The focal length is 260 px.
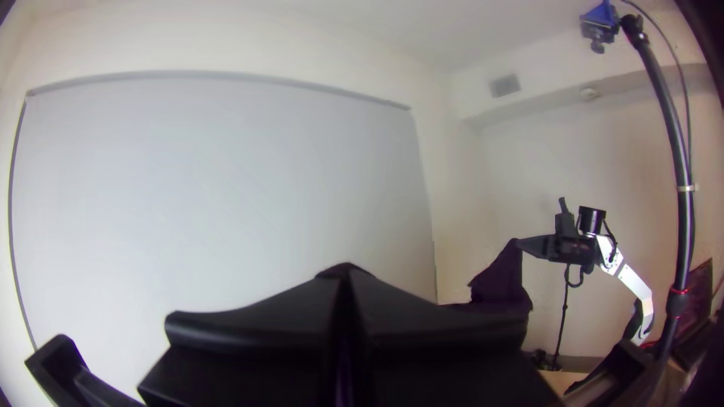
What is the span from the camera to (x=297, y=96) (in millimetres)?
980

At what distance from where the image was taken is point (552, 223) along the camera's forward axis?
1.45 meters

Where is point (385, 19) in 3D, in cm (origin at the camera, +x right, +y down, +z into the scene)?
(22.5, -103.3, 113.0)

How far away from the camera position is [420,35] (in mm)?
1265

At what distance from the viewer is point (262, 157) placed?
34.40 inches

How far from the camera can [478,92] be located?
5.071 ft

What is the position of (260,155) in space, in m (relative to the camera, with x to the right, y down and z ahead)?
(-0.292, -0.187, 0.871)

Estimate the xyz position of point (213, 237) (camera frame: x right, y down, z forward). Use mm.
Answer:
(-410, 92, 747)

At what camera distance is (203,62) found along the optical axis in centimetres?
76.9

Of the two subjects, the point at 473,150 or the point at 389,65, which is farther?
the point at 473,150

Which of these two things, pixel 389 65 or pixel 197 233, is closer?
pixel 197 233

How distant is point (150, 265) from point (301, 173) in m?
0.62

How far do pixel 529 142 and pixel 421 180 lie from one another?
1.09 m

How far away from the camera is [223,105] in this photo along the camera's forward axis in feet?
2.65

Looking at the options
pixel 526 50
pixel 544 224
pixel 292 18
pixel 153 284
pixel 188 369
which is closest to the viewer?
pixel 188 369

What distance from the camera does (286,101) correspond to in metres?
0.95

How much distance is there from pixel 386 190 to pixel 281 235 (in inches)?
20.96

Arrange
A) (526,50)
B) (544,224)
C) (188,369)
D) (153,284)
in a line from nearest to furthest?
(188,369) < (153,284) < (526,50) < (544,224)

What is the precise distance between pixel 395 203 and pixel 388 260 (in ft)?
0.88

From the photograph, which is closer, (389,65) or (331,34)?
(331,34)

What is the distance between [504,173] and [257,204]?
1823 millimetres

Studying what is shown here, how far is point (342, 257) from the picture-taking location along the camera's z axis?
1.00m

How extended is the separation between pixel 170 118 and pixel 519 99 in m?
1.88
